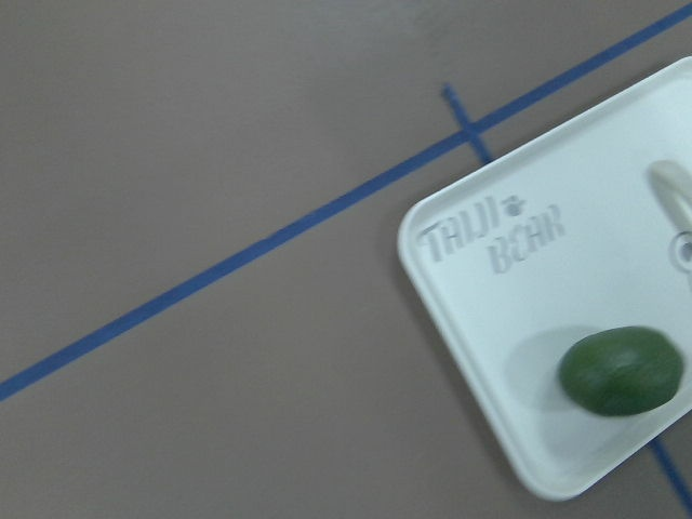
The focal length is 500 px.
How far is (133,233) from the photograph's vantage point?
1.081 ft

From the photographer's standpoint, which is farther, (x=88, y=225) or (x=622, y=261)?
(x=622, y=261)

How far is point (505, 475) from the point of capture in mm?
342

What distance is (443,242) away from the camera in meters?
0.357

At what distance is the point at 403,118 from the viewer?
14.61 inches

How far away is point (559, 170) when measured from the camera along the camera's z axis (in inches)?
14.96

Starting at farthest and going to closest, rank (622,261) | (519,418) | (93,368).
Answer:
1. (622,261)
2. (519,418)
3. (93,368)

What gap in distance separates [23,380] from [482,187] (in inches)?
12.96

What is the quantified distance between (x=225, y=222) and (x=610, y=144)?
0.298 m

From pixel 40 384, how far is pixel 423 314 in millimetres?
248

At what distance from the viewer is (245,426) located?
1.055 feet

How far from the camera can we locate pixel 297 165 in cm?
35.4

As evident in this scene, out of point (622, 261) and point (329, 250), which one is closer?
point (329, 250)

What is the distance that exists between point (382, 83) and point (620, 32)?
0.209 metres

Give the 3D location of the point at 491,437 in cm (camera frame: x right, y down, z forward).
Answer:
(9.9, 12.0, 34.4)

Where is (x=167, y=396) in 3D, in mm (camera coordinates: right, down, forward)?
(-113, 84, 317)

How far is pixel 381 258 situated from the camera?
35.1 cm

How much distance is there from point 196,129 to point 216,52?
0.196 ft

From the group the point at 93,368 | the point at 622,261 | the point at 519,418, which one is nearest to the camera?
the point at 93,368

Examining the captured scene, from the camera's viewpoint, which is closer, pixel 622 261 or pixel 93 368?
pixel 93 368

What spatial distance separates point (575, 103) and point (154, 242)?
0.332m

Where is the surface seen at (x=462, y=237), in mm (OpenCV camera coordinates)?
(83, -18, 360)

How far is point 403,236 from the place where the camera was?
346 millimetres
